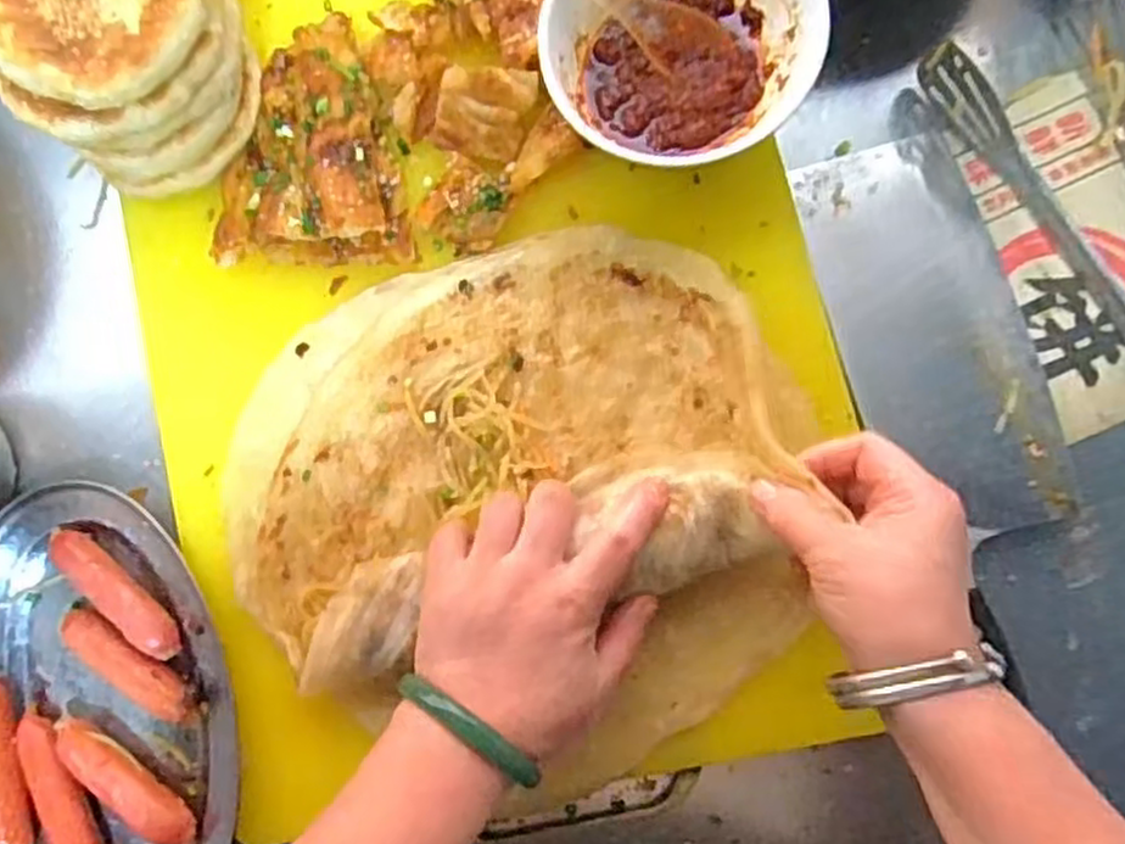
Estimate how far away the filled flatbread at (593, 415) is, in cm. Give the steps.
Opposite edges: (225, 474), (807, 478)
Actual size ≈ 28.8 cm
Size in the image = √((807 − 225)² + (478 − 474)²) = 582 px
Focal length ≈ 870 px
Distance = focal length × actual size / size in the image = 870 × 28.8 / 582 = 43.1 cm
